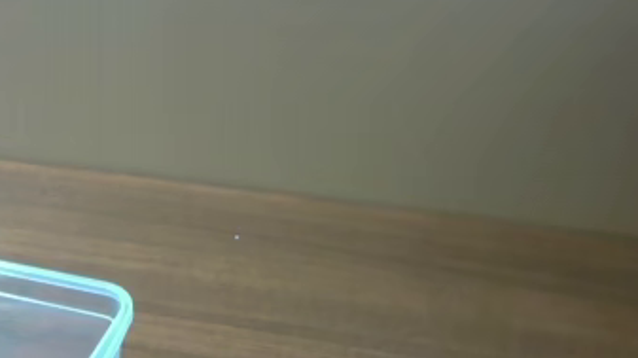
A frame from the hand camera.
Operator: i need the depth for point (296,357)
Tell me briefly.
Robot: Along the camera's viewing axis, point (296,357) is 40.3 centimeters out.
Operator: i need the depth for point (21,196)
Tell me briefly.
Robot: Along the camera's viewing axis, point (21,196) is 55.8 centimeters out.
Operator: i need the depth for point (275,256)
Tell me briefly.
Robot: Along the camera's viewing axis, point (275,256) is 51.9 centimeters out.
